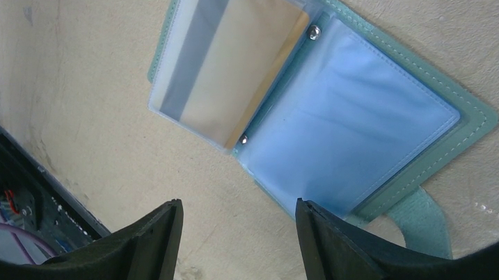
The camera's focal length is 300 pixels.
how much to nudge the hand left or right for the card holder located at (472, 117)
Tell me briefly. Around 89 mm right.
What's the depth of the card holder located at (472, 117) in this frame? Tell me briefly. It's 113 mm away.
